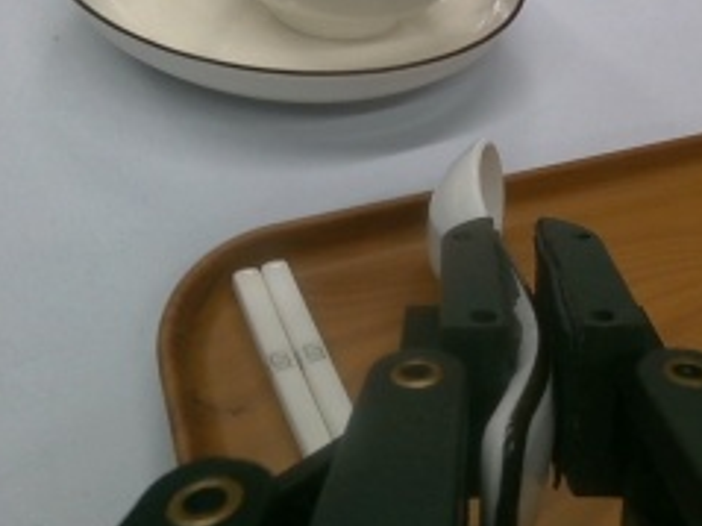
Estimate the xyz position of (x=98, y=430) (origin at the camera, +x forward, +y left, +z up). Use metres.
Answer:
(0.155, 0.055, -0.037)

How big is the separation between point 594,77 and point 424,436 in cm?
24.1

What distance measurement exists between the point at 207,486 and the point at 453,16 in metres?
0.248

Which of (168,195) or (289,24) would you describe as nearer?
(168,195)

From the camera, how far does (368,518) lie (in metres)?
0.053

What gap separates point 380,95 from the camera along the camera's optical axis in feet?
0.713

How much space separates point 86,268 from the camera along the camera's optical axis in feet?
0.601

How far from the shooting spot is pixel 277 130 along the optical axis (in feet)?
0.735

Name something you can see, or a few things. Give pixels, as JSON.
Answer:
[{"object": "spoon", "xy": [474, 192]}]

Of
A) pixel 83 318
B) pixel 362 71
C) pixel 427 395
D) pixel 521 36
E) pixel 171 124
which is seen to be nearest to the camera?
pixel 427 395

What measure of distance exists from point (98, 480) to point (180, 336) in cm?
3.4

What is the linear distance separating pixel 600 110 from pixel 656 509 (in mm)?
212

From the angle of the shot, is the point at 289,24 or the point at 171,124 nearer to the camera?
the point at 171,124

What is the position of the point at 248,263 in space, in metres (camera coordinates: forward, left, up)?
(0.175, 0.026, 0.000)

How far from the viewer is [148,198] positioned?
0.201 meters

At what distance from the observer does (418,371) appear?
7.3 centimetres

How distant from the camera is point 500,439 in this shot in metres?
0.073

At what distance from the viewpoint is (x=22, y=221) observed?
192 millimetres
